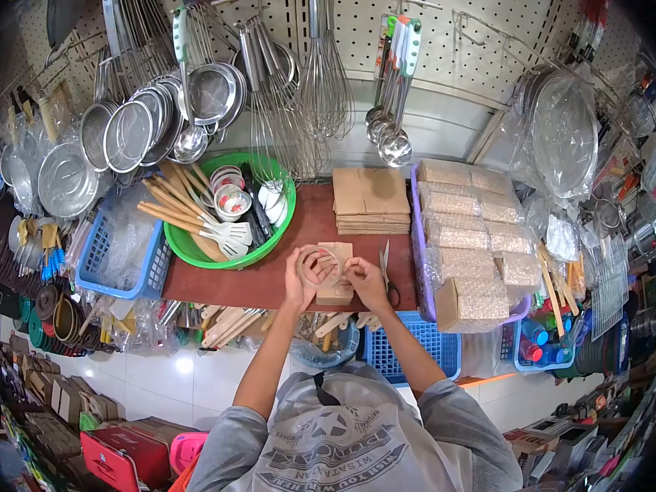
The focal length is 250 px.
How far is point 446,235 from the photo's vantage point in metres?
0.492

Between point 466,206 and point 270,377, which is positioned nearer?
point 270,377

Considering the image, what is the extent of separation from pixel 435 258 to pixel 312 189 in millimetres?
456

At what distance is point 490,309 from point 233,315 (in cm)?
88.3

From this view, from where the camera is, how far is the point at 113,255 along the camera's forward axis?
0.579 meters

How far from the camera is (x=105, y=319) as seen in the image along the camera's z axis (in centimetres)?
78.7

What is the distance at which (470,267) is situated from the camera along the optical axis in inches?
18.15

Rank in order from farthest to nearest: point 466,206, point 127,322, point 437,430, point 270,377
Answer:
point 127,322 > point 466,206 > point 270,377 > point 437,430

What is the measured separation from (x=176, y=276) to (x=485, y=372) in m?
1.228

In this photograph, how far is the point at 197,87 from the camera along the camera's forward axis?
0.315 m

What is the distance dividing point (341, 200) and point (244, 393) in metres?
0.517

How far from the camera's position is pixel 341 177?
70.6cm

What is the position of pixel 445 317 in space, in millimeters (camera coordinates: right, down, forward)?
(220, 132, 422)

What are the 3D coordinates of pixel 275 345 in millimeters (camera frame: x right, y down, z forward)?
(-95, 184, 434)

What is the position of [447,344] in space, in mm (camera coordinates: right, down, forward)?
(541, 438, 982)

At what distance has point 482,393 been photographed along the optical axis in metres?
1.148

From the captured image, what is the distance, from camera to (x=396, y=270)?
664 mm

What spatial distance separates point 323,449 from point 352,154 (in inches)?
28.33

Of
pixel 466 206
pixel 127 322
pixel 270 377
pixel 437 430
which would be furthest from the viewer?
pixel 127 322

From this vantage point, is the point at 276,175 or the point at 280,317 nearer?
the point at 280,317

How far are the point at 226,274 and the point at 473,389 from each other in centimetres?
165.1

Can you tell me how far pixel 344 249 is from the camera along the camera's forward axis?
585 millimetres

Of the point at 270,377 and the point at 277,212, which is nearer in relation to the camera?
the point at 270,377
